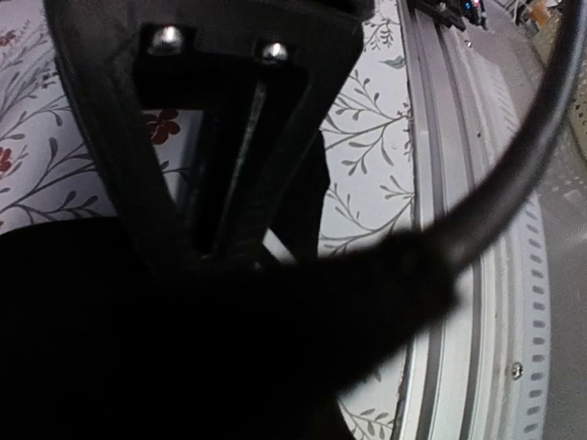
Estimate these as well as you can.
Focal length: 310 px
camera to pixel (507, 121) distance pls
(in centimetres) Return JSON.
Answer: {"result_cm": 21.3}
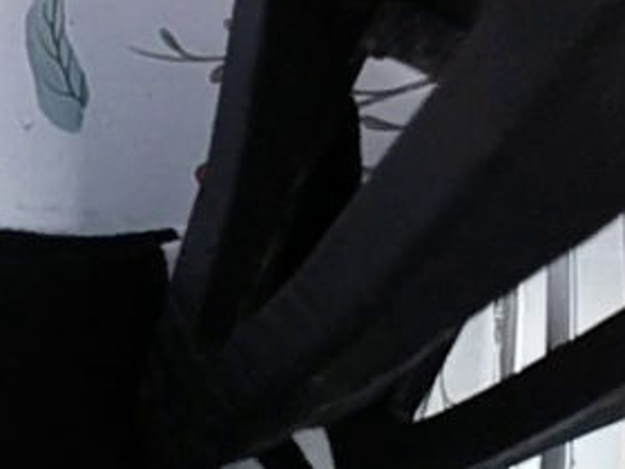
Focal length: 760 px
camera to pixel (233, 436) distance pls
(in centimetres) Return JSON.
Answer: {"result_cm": 8.1}
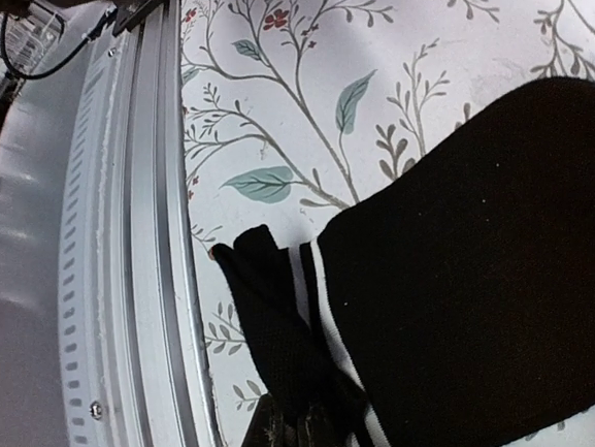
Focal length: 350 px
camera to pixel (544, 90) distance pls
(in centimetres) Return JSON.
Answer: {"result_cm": 8.2}
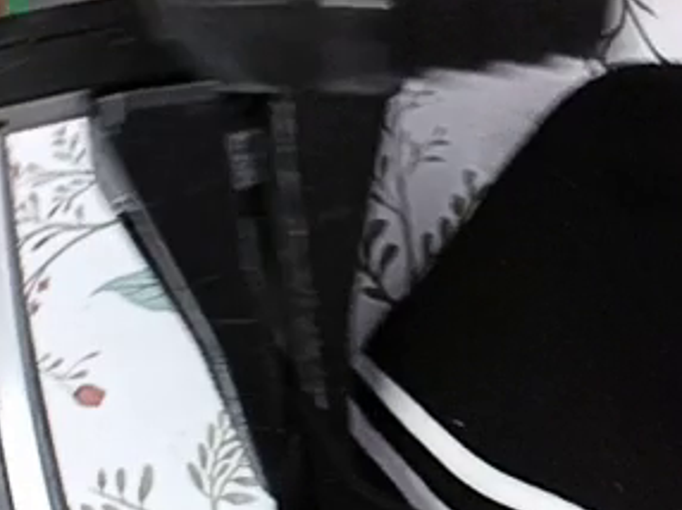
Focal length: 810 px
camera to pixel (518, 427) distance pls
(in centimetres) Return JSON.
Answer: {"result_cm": 15.2}
